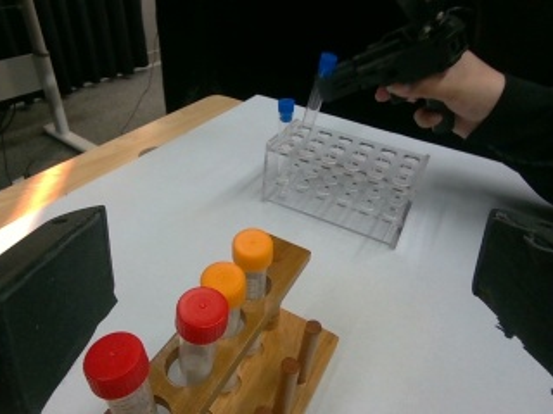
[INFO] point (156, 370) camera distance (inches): 6.8
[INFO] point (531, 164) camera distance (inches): 15.5
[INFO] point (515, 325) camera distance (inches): 3.2
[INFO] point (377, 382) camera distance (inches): 10.6
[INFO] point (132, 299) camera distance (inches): 12.1
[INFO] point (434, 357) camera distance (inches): 11.4
